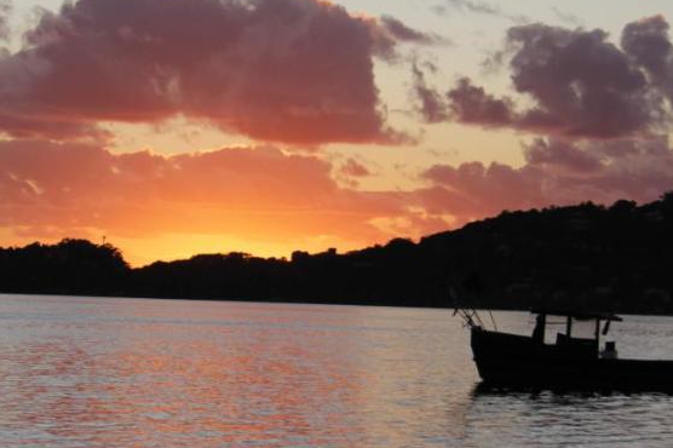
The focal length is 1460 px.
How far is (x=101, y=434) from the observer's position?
53286 millimetres

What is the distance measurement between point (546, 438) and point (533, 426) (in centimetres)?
564

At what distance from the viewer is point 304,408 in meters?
70.1

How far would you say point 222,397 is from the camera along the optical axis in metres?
76.4

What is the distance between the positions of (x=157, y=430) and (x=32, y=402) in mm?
13752

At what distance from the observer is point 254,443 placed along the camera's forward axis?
5129cm

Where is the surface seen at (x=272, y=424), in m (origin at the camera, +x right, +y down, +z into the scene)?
(-2.63, 8.26, 60.20)

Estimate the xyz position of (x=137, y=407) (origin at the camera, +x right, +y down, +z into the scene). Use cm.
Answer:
(-921, 850, 6721)

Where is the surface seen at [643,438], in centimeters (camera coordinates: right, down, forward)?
(1189, 838, 5793)

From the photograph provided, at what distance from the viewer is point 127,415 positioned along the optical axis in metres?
62.1

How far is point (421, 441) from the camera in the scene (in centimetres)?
5467

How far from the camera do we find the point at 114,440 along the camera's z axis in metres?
51.2

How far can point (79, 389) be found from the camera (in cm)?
7834

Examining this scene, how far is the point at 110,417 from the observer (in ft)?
201

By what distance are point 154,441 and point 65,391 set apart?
25965 mm
